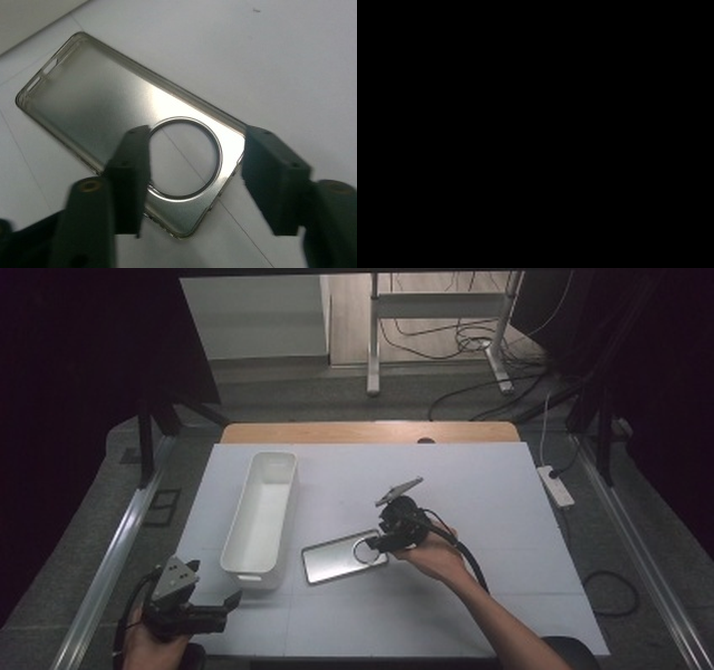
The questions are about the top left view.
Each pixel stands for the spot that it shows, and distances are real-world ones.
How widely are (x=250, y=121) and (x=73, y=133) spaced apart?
127 millimetres

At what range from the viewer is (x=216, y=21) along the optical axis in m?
0.194

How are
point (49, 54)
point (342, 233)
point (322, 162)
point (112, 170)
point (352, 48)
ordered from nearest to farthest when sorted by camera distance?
point (342, 233) → point (112, 170) → point (322, 162) → point (352, 48) → point (49, 54)

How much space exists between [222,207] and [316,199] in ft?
0.284

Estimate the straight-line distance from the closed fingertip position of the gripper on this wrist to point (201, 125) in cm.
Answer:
5.7

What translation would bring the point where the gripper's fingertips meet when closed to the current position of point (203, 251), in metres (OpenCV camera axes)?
(0.008, 0.063, 0.030)

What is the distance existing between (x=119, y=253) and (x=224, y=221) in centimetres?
6.7

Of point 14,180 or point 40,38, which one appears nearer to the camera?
point 14,180

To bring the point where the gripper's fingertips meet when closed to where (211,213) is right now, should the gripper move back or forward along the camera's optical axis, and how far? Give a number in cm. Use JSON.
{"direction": "forward", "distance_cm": 3.6}

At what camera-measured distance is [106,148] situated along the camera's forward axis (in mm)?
169

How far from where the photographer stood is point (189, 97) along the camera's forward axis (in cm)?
17.5

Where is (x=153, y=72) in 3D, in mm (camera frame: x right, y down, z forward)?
(-19, -47, 185)

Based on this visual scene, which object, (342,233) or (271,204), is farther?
(271,204)

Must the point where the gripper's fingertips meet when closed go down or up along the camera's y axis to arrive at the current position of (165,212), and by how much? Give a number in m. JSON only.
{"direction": "down", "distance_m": 0.043}

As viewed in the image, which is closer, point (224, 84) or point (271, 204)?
point (271, 204)

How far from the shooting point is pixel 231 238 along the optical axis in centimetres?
14.3

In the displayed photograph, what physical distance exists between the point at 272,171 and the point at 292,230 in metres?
0.020

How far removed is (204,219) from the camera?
0.148m

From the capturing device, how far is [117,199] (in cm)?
7.5

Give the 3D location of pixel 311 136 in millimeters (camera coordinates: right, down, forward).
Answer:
(86, 2, 157)

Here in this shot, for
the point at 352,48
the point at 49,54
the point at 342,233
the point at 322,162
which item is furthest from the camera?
the point at 49,54

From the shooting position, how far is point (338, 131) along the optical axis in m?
0.156

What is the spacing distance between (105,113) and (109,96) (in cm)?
1.4

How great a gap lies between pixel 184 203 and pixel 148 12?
0.518 ft

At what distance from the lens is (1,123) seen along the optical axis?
186mm

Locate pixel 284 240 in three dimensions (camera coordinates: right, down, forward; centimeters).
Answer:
(6.1, 6.1, 14.0)

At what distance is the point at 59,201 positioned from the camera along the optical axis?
0.162m
